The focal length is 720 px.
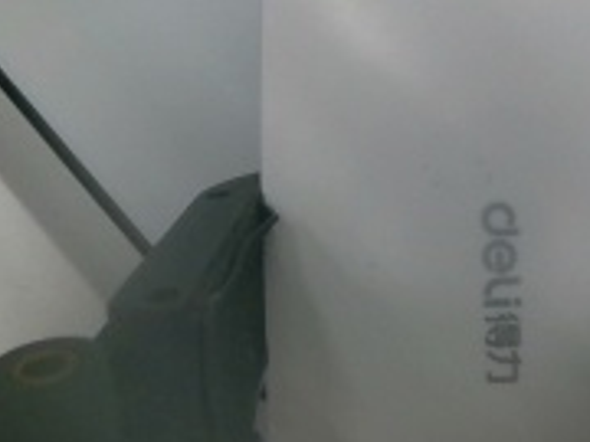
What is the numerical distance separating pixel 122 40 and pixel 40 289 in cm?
6.0

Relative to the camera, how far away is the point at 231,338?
0.08m

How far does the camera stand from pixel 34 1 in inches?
6.41

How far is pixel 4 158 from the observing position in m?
0.19

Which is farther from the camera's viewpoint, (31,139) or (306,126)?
(31,139)

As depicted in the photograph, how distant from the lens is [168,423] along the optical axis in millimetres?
76

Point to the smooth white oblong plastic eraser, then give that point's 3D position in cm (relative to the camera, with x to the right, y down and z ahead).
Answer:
(493,194), at (2.4, -0.3, 8.4)

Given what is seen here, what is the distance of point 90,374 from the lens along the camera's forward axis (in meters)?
0.07

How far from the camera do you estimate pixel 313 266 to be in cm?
9.0

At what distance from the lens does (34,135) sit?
19.2 centimetres

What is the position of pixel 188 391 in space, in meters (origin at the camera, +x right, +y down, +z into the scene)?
(-0.010, 0.017, 0.075)

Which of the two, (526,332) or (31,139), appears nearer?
(526,332)

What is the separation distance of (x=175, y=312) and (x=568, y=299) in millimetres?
45

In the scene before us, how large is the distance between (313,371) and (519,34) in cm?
4.9

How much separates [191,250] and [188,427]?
1.9 centimetres

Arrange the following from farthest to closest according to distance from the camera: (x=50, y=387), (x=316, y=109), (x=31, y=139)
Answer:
(x=31, y=139), (x=316, y=109), (x=50, y=387)

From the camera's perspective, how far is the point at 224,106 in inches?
5.75

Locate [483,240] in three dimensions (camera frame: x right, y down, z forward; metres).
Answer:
(0.023, 0.002, 0.085)
